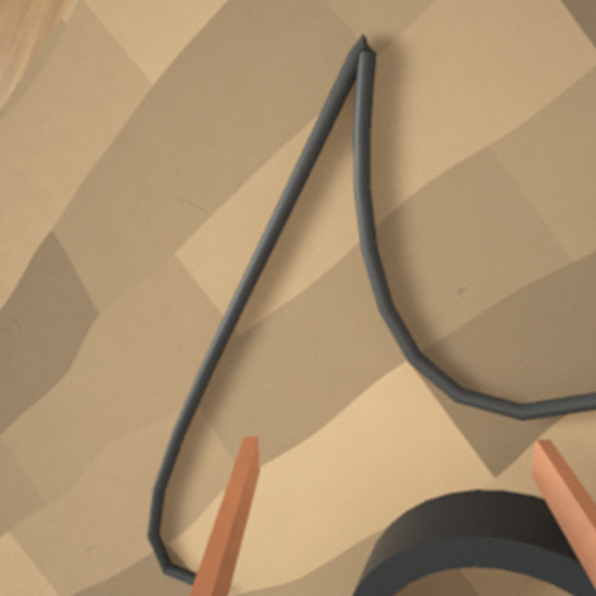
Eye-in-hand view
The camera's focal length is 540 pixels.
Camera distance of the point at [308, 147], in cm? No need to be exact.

Roughly 15 cm from the viewpoint.

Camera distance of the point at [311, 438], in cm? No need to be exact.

Roughly 18 cm from the viewpoint.

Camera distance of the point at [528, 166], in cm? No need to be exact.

Roughly 14 cm from the viewpoint.

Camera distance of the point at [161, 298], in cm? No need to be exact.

Roughly 19 cm from the viewpoint.

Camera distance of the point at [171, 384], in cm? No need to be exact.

Roughly 20 cm from the viewpoint.

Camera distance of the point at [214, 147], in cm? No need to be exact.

Roughly 17 cm from the viewpoint.

